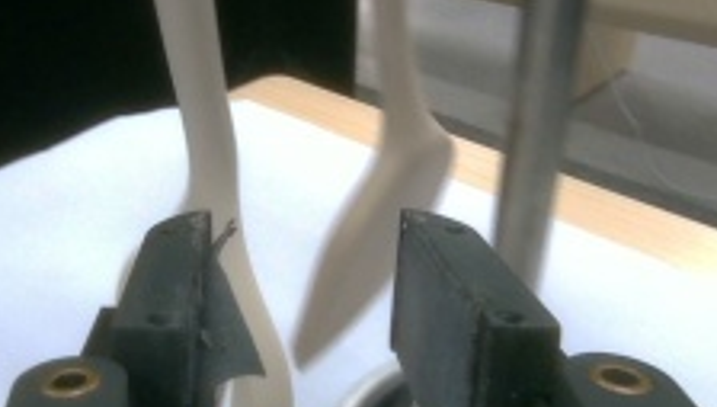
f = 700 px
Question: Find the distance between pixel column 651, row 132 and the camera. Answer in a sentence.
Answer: Along the camera's viewing axis, pixel column 651, row 132 is 1917 millimeters out.

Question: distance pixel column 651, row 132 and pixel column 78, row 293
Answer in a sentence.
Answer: The 3D distance between pixel column 651, row 132 and pixel column 78, row 293 comes to 1766 millimeters.

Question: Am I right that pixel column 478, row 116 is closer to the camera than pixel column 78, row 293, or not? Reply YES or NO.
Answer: NO

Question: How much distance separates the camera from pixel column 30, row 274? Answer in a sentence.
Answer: Judging by eye, pixel column 30, row 274 is 434 millimeters from the camera.

